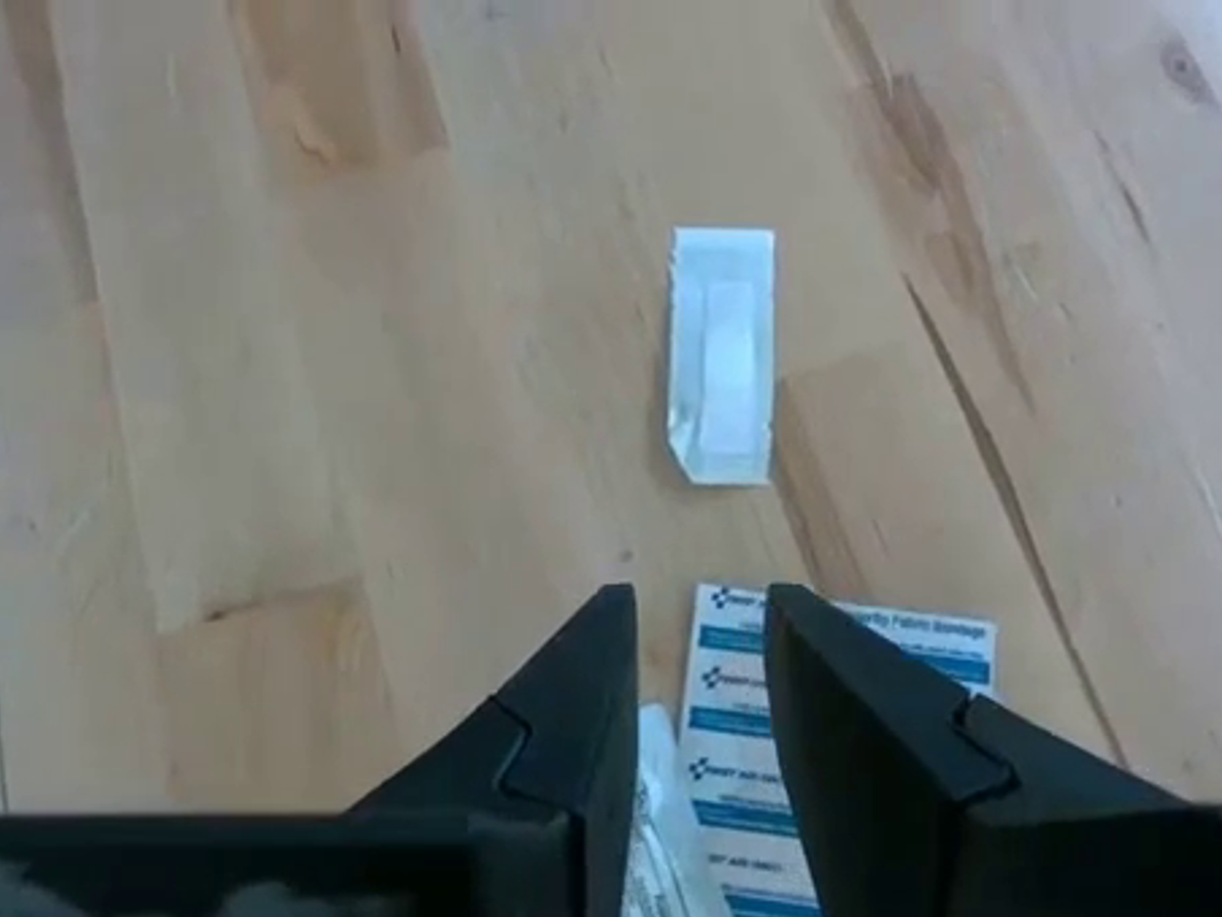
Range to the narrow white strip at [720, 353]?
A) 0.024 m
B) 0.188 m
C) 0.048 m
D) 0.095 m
B
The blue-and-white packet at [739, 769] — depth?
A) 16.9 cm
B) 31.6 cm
A
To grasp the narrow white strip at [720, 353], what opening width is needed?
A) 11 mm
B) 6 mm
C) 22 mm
C
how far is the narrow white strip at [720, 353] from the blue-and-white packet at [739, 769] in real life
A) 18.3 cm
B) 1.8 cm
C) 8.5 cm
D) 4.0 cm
C
